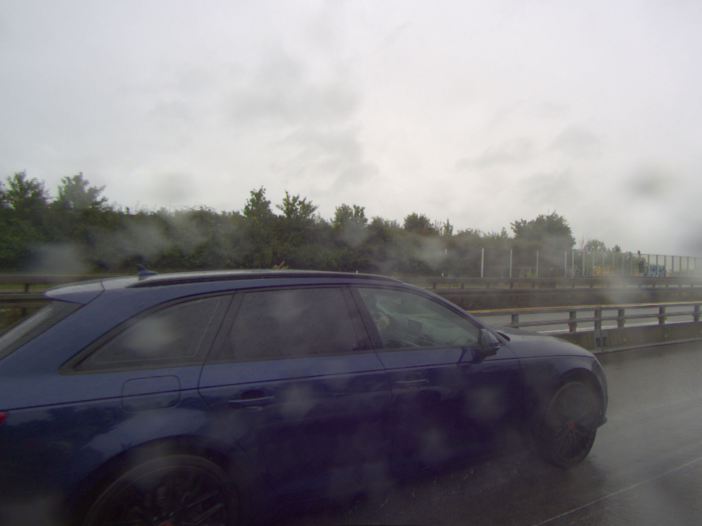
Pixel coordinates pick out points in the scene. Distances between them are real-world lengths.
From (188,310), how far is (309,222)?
131 feet

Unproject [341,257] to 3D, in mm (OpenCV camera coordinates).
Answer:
(-850, -464, 41676)

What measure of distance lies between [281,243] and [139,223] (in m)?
11.5

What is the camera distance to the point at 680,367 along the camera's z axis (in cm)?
865

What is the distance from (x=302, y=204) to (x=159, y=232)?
13136 millimetres

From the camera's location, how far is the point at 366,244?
141 feet

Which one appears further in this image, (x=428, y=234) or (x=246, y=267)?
(x=428, y=234)

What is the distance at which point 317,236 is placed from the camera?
4190cm

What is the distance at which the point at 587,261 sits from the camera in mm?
52568

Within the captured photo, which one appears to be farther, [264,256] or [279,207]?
[279,207]

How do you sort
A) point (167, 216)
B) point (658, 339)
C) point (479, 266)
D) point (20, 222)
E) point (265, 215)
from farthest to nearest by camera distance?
point (479, 266), point (265, 215), point (167, 216), point (20, 222), point (658, 339)

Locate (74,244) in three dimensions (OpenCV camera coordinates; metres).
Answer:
(-19.36, -1.23, 31.78)

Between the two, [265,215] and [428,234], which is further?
[428,234]

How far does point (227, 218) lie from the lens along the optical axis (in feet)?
152

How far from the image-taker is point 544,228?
5553 cm

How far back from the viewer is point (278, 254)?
3897cm

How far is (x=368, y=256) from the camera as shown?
1679 inches

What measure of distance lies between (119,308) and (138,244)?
115 ft

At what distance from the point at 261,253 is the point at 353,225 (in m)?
11.3

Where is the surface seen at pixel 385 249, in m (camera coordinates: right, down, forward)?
(3.60, -1.34, 45.01)

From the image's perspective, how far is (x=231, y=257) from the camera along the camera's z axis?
36896 millimetres

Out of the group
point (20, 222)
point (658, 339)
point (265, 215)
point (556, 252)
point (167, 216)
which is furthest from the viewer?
point (556, 252)

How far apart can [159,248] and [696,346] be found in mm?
33838
